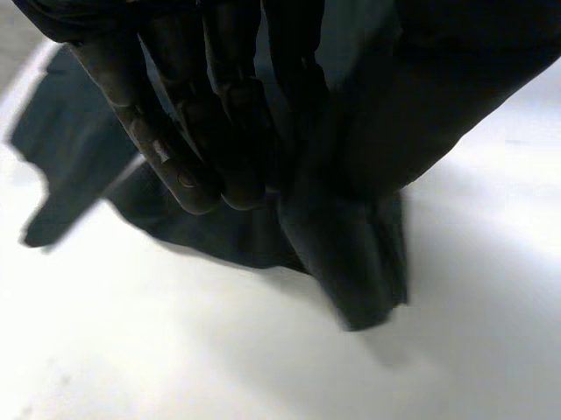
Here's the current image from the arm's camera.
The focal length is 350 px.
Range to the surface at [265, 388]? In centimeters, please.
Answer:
~17.8 centimeters
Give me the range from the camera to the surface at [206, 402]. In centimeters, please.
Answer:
~18.6 centimeters
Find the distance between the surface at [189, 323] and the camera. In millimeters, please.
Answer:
~211 millimeters
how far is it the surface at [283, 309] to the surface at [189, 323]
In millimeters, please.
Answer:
~62 millimeters
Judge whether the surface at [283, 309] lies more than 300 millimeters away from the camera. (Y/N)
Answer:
N
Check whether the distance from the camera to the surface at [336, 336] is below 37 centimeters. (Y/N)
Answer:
Y
